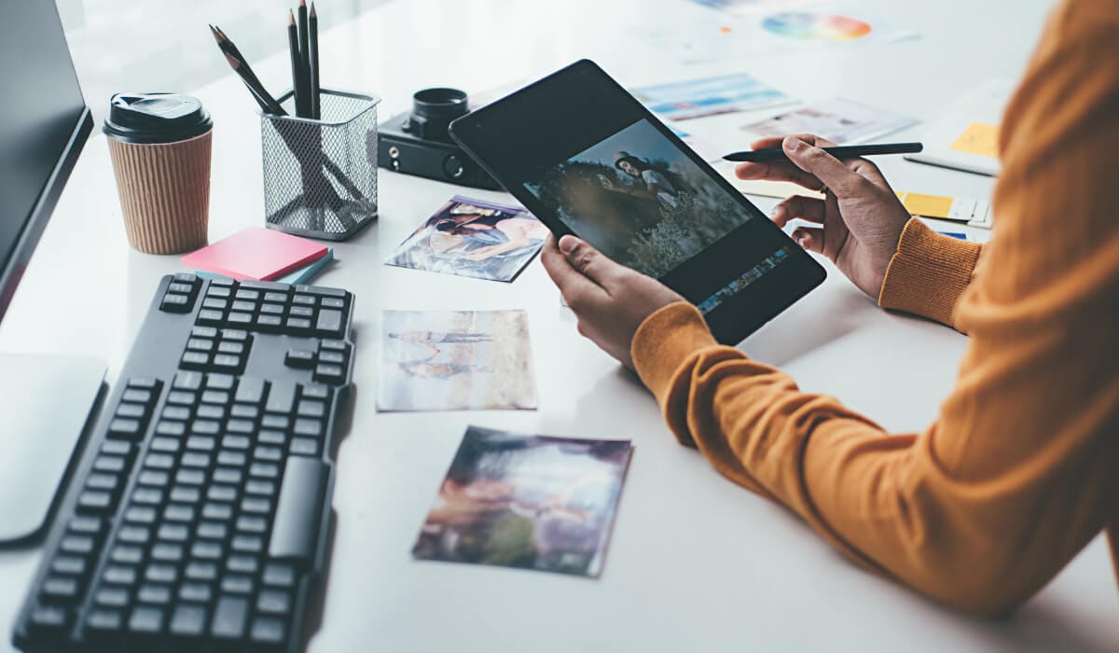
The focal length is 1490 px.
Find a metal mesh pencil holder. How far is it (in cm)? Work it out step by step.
Pixel: (321, 167)
Endpoints: (309, 236), (336, 90)
Apparent size = √((336 − 309)² + (236 − 90)²) = 148 px
Real size ≈ 10.6 cm
Depth = focal length × real size ÷ apparent size = 1490 × 10.6 ÷ 148 = 106.7 cm
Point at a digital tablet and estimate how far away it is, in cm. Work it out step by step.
Pixel: (638, 197)
Endpoints: (493, 104), (799, 298)
Apparent size = √((799 − 493)² + (298 − 104)²) = 362 px
Real size ≈ 23.7 cm
Depth = focal length × real size ÷ apparent size = 1490 × 23.7 ÷ 362 = 97.5 cm
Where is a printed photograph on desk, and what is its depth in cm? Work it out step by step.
Pixel: (526, 503)
Endpoints: (425, 521), (620, 485)
Apparent size = √((620 − 425)² + (521 − 485)²) = 198 px
Real size ≈ 10.9 cm
Depth = focal length × real size ÷ apparent size = 1490 × 10.9 ÷ 198 = 82.0 cm
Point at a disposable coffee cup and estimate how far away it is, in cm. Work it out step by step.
Pixel: (161, 169)
Endpoints: (151, 93), (172, 253)
Apparent size = √((172 − 151)² + (253 − 93)²) = 161 px
Real size ≈ 10.9 cm
Depth = focal length × real size ÷ apparent size = 1490 × 10.9 ÷ 161 = 100.9 cm
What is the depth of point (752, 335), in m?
0.970
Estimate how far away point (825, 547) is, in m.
0.805
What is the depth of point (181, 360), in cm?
86.9
